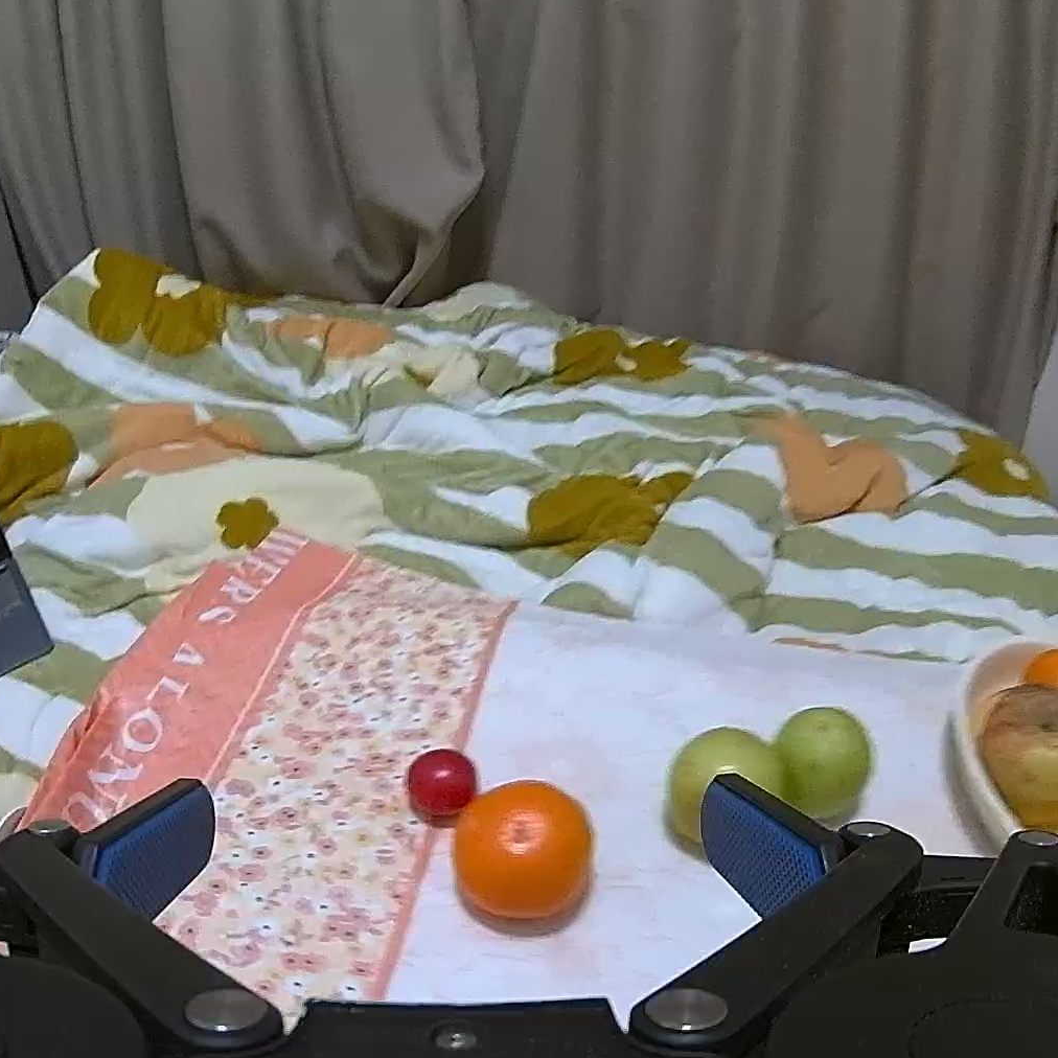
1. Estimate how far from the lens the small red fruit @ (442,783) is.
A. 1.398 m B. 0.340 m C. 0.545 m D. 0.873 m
B
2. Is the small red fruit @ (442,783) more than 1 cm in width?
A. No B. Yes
B
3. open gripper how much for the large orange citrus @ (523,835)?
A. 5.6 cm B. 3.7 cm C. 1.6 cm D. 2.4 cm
A
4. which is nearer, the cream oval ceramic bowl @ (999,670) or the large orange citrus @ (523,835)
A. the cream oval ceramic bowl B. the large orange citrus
B
